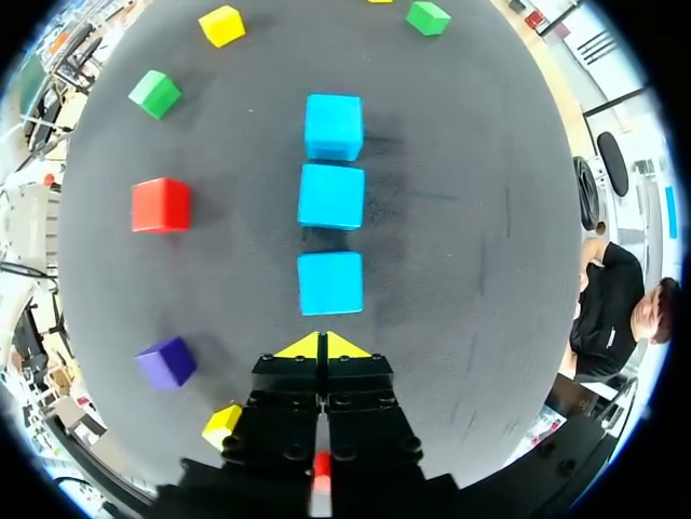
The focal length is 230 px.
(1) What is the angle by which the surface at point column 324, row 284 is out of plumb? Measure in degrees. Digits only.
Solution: 89
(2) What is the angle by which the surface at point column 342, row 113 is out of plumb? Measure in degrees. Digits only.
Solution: 88
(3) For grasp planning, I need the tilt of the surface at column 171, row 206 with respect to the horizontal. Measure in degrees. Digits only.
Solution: 88
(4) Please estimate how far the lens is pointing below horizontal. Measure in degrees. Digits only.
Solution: 83
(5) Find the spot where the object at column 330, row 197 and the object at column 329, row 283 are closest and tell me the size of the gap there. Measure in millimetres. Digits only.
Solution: 10
